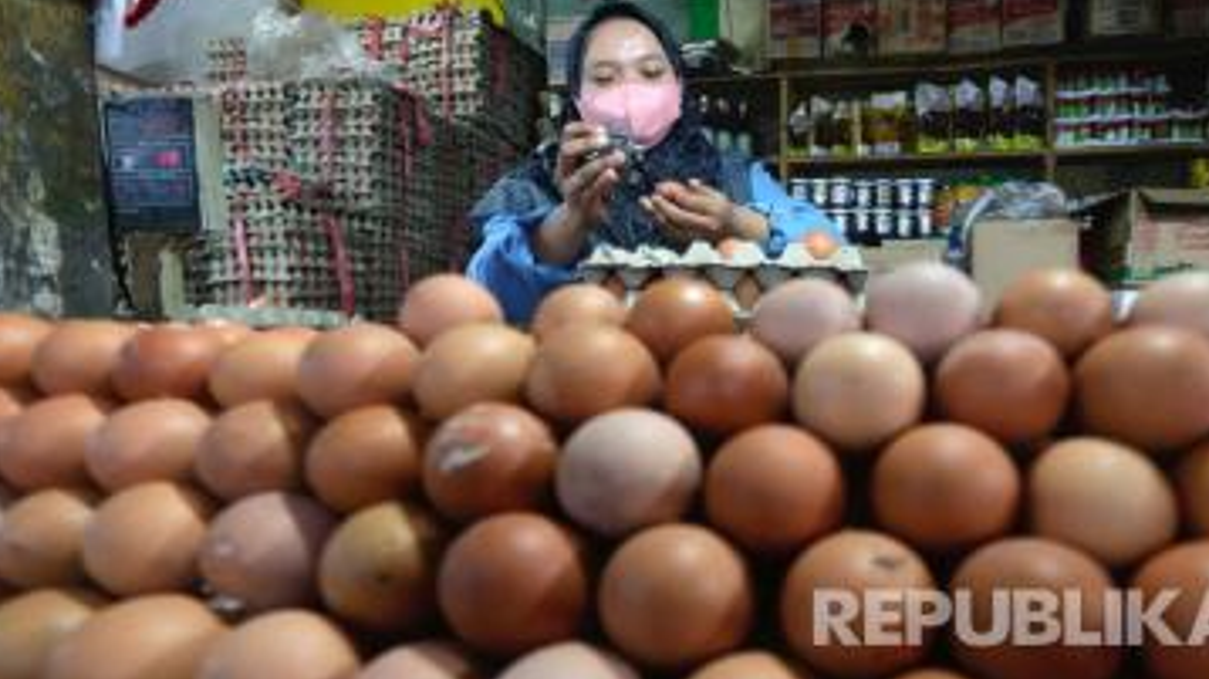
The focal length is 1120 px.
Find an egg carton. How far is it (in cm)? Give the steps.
Pixel: (721, 271)
Endpoints: (579, 271), (869, 271)
Apparent size = 869 - 579 = 290 px
Physical size: about 28.6 cm
Depth = focal length * physical size / apparent size = 1120 * 28.6 / 290 = 110.5 cm
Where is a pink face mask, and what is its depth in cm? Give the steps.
Pixel: (633, 109)
Endpoints: (579, 106), (677, 113)
Apparent size = sqrt((677 - 579)^2 + (113 - 106)^2) = 98 px
Physical size: about 13.2 cm
Depth = focal length * physical size / apparent size = 1120 * 13.2 / 98 = 150.9 cm
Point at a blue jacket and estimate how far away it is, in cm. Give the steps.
Pixel: (542, 278)
Endpoints: (467, 268), (815, 207)
Apparent size = sqrt((815 - 467)^2 + (268 - 207)^2) = 353 px
Physical size: about 46.1 cm
Depth = focal length * physical size / apparent size = 1120 * 46.1 / 353 = 146.3 cm
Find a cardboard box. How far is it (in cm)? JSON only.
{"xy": [1170, 234], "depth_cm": 190.7}
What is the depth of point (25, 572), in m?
0.755
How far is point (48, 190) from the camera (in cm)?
140.6
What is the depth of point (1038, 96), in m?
2.691
